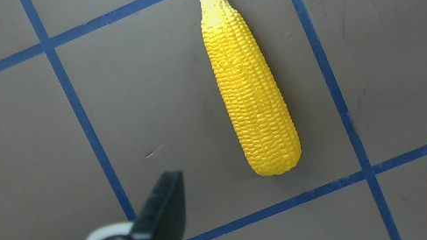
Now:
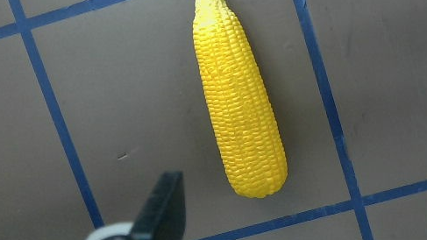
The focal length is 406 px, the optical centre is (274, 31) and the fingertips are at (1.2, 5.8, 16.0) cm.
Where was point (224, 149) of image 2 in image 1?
[242, 133]
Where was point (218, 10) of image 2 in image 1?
[223, 8]
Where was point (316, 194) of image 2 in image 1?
[329, 167]
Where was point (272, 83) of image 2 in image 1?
[278, 70]
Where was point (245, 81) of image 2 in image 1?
[254, 70]
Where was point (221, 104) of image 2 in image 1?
[234, 93]
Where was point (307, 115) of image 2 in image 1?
[313, 95]
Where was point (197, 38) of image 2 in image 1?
[207, 37]
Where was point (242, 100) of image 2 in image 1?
[253, 87]
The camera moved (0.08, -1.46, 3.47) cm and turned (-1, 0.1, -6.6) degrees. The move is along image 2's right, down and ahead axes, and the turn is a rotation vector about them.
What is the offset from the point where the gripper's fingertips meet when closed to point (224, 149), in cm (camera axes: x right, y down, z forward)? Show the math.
Same point in image 1: (242, 133)
Lens distortion: small
Corrected for the turn = (242, 133) rotated by (1, -0.1, 6.6) degrees = (230, 121)
Disparity in y = 121 − 149 = -28 px
Pixels from centre = 121 − 31 = 90 px
Depth = (focal length × move down − pixels from centre × move ahead) / disparity = (406 × (-1.46) − 90 × 3.47) / (-28) = (-592.76 − 312.3) / (-28) = -905.06 / (-28) = 32.3 cm
Right of the camera = (x − centre x) × depth / focal length = (224 − 274) × 32.3 / 406 = -4.0 cm
Down from the camera = (y − centre y) × depth / focal length = (149 − 31) × 32.3 / 406 = 9.4 cm
From the fingertips = (right, down, depth) − fingertips = (-4.0, 9.4, 32.3) − (1.2, 5.8, 16.0) = (-5.2, 3.6, 16.3) cm
Would closing now pinch that exact spot? no
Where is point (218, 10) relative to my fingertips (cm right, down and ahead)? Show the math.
Same point in image 1: (223, 8)
Lens distortion: small
Corrected for the turn = (223, 8) rotated by (1, -0.1, 6.6) degrees = (226, -5)
Disparity in y = -5 − 10 = -15 px
Pixels from centre = -5 − 31 = -36 px
Depth = (focal length × move down − pixels from centre × move ahead) / disparity = (406 × (-1.46) − (-36) × 3.47) / (-15) = (-592.76 − (-124.92)) / (-15) = -467.84 / (-15) = 31.2 cm
Right of the camera = (x − centre x) × depth / focal length = (218 − 274) × 31.2 / 406 = -4.3 cm
Down from the camera = (y − centre y) × depth / focal length = (10 − 31) × 31.2 / 406 = -1.6 cm
From the fingertips = (right, down, depth) − fingertips = (-4.3, -1.6, 31.2) − (1.2, 5.8, 16.0) = (-5.5, -7.4, 15.2) cm
Would closing now pinch that exact spot? no
